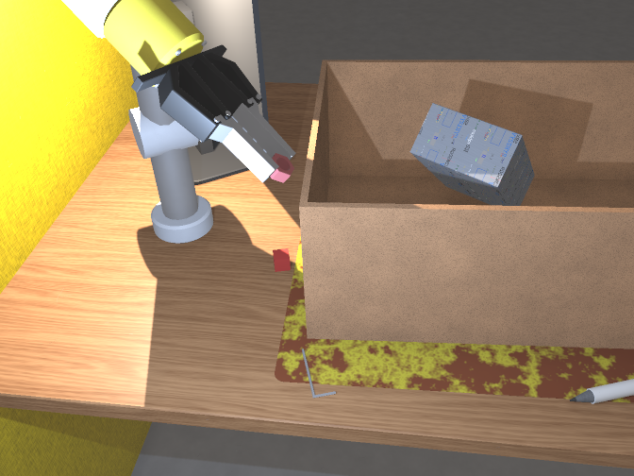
Checking: how far is the spot at (598, 176) from my camera right now, in inches? Roughly is fine.
=> Roughly 43 inches
Of the nut at (282, 168) and the box at (475, 157), which has the smaller depth?
=> The nut
Find the distance between the marker at (626, 388) and the camera. Measure in inches. Roughly is fine.
=> Roughly 29 inches
Estimate the distance that separates the nut at (282, 168) and the box at (475, 157). Measure in inches. Roughly is fine.
=> Roughly 16 inches
